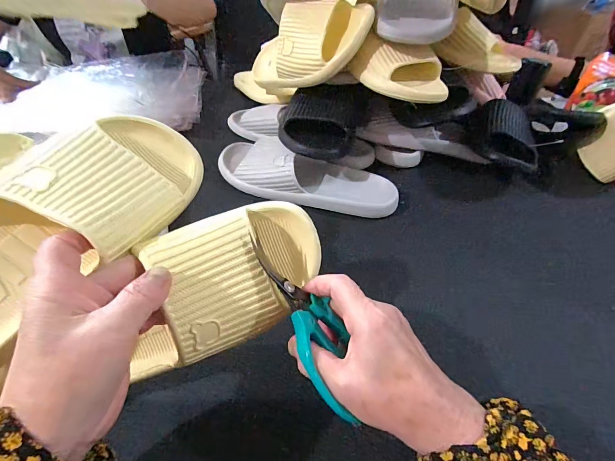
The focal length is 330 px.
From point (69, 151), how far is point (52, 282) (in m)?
0.10

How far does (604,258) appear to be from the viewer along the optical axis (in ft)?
1.43

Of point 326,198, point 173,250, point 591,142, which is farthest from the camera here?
point 591,142

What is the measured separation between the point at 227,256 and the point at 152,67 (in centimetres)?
65.4

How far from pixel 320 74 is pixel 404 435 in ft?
1.35

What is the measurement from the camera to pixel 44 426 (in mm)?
151

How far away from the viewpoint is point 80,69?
0.73 meters

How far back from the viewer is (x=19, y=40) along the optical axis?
1.80m

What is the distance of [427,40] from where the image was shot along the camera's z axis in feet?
1.37

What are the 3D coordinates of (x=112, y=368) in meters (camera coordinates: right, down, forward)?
(-0.101, 0.072, 0.171)

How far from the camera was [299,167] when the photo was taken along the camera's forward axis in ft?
1.66

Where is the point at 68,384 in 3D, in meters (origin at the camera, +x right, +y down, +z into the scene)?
(-0.114, 0.073, 0.157)

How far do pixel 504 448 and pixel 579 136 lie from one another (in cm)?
60.4

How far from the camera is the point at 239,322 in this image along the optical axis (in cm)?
25.3

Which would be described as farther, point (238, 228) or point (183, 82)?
point (183, 82)

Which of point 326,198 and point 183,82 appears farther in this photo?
point 183,82

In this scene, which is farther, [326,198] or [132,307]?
[326,198]

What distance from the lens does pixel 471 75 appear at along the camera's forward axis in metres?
0.57

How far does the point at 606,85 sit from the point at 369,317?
796mm

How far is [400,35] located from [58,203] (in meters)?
0.41

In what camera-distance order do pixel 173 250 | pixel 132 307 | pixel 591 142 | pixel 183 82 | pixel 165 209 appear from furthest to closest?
pixel 183 82
pixel 591 142
pixel 165 209
pixel 173 250
pixel 132 307

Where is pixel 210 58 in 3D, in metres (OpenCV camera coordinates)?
(-0.252, -0.445, 0.853)

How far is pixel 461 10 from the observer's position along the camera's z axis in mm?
490
